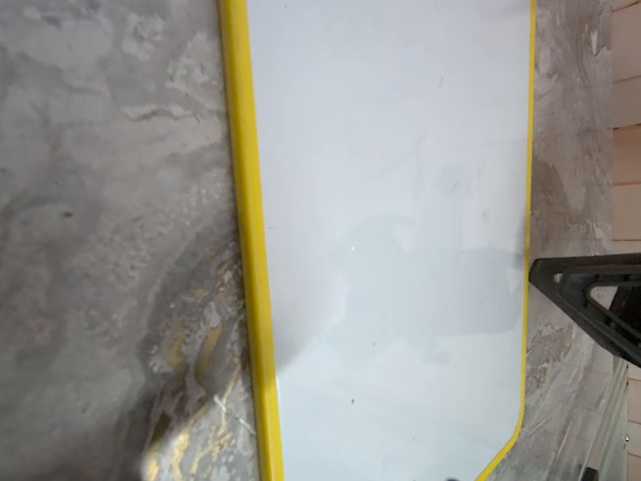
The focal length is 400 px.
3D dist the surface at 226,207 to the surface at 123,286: 1.3 inches
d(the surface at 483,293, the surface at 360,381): 4.2 inches
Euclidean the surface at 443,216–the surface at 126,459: 6.0 inches
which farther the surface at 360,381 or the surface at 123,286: the surface at 360,381
